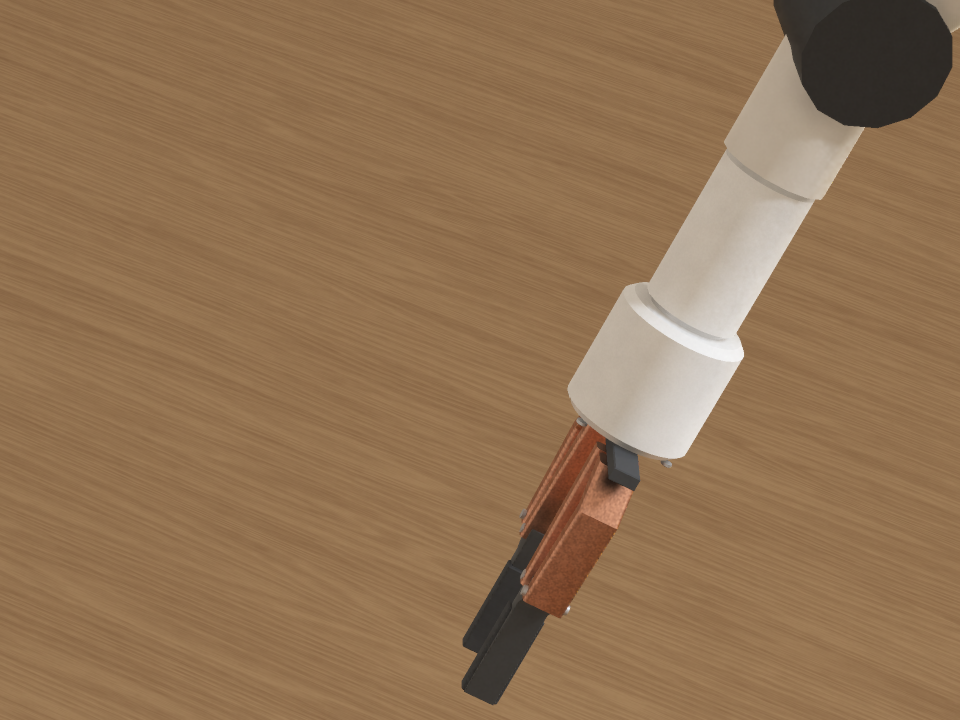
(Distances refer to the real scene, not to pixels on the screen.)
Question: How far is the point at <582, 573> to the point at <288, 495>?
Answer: 2.3m.

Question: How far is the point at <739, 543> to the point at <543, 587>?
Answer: 2.3m.

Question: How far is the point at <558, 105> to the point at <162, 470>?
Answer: 1.1m.

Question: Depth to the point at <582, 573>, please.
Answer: 1.3m.

